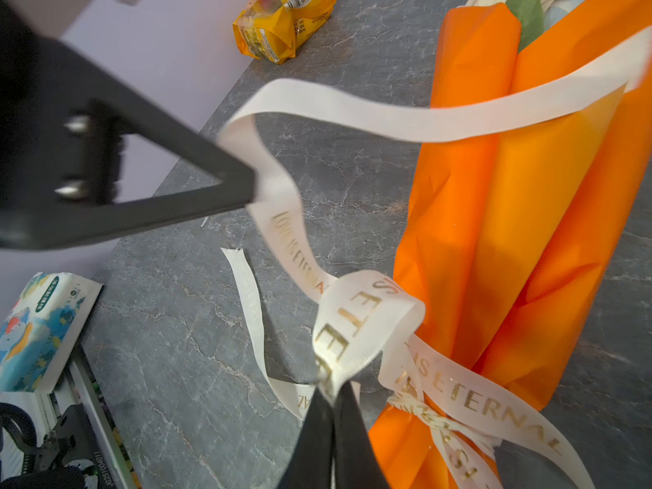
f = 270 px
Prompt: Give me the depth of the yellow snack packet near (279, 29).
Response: 41.7 centimetres

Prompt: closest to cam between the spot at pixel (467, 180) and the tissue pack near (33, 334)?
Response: the spot at pixel (467, 180)

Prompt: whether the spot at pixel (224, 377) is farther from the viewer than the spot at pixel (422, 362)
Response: yes

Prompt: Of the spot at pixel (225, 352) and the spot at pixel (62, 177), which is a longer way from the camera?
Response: the spot at pixel (225, 352)

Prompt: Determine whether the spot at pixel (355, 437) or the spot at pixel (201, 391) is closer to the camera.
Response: the spot at pixel (355, 437)

